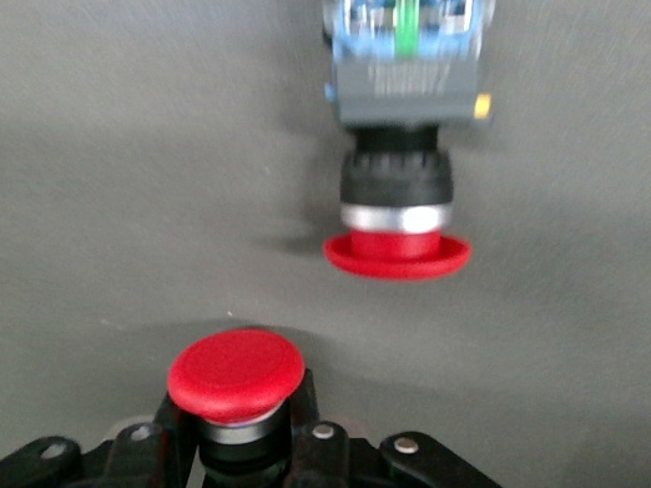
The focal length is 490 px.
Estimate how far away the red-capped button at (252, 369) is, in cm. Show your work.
Real size ≈ 3.9 cm
Edges: (171, 397), (300, 354)
Apparent size = √((300 − 171)² + (397 − 354)²) = 136 px
Depth = focal length × real size ÷ apparent size = 490 × 3.9 ÷ 136 = 14.1 cm
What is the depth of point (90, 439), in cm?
18.3
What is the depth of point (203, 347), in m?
0.15
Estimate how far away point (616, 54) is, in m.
0.13
